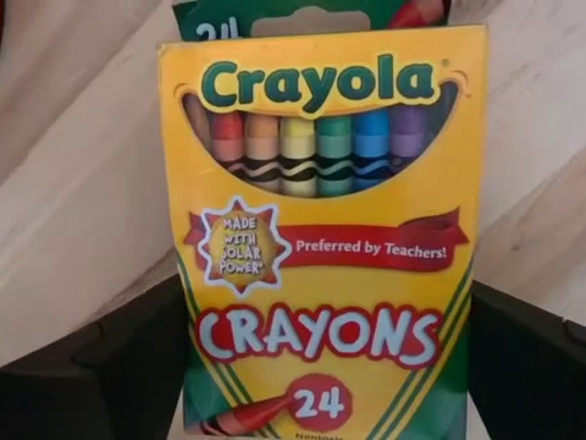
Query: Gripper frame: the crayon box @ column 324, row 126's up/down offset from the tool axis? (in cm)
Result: 4.6 cm up
